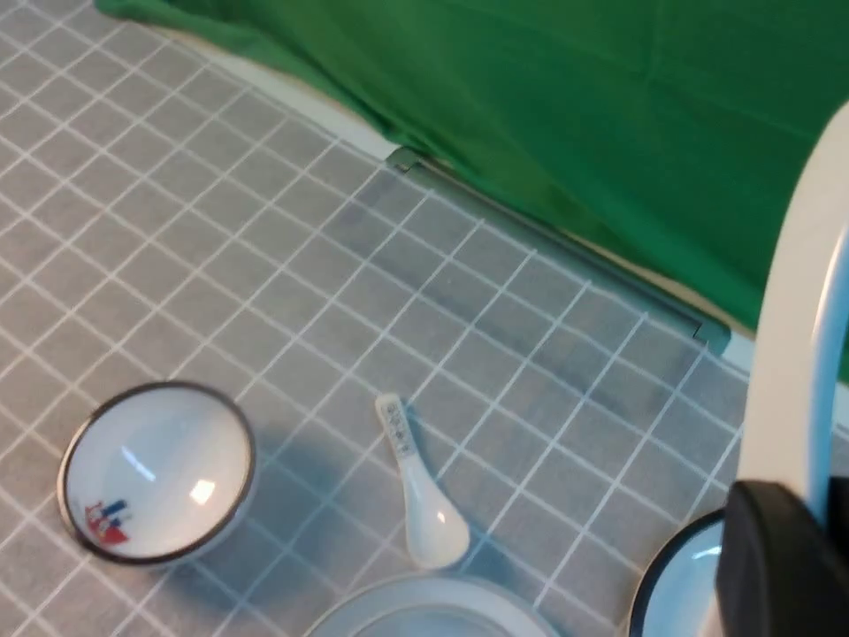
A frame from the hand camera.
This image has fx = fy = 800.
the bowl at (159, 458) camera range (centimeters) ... 48.6
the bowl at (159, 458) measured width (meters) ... 0.111
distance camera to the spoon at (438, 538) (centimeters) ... 47.7
